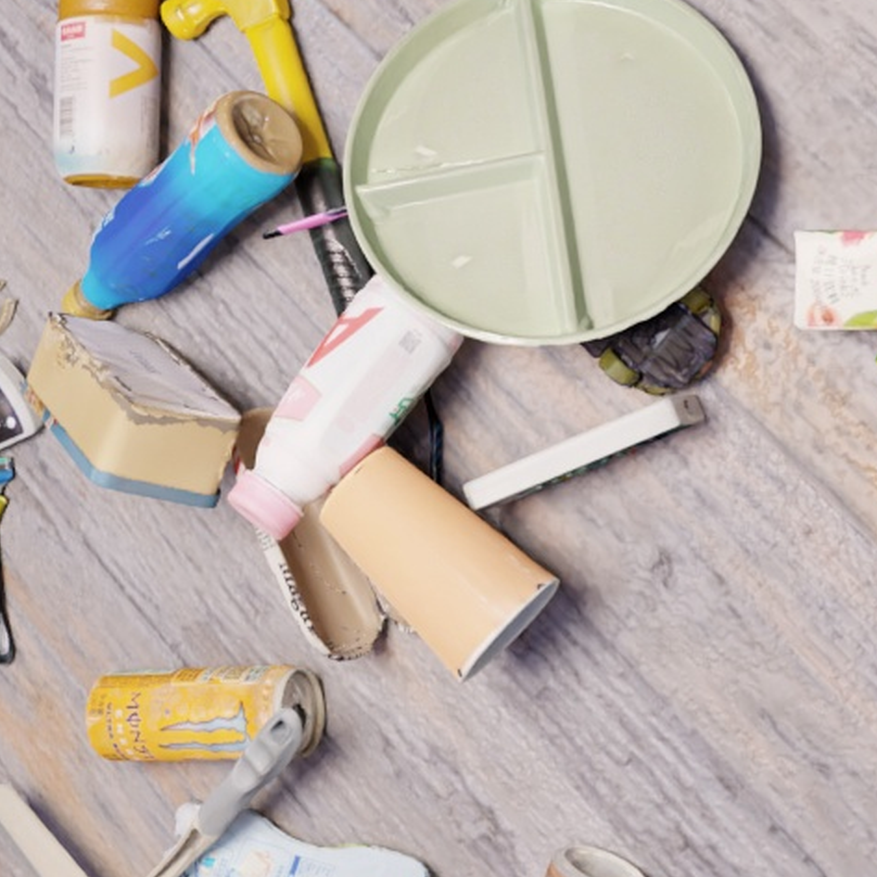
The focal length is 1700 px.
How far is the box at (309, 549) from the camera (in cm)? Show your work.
Edge pixels: (241, 418), (375, 648)
Physical size ≈ 15.8 cm
Apparent size = sqrt((375 - 241)^2 + (648 - 418)^2) = 266 px
Distance = focal length * physical size / apparent size = 1700 * 15.8 / 266 = 101.0 cm
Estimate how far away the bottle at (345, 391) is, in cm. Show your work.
Edge pixels: (422, 307), (249, 522)
Physical size ≈ 15.7 cm
Apparent size = sqrt((422 - 249)^2 + (522 - 307)^2) = 276 px
Distance = focal length * physical size / apparent size = 1700 * 15.7 / 276 = 96.7 cm
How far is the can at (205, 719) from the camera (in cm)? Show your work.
Edge pixels: (86, 718), (325, 710)
Physical size ≈ 15.0 cm
Apparent size = sqrt((325 - 86)^2 + (718 - 710)^2) = 239 px
Distance = focal length * physical size / apparent size = 1700 * 15.0 / 239 = 106.7 cm
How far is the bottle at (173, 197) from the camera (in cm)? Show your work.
Edge pixels: (77, 315), (285, 108)
Physical size ≈ 18.3 cm
Apparent size = sqrt((285 - 77)^2 + (315 - 108)^2) = 293 px
Distance = focal length * physical size / apparent size = 1700 * 18.3 / 293 = 106.2 cm
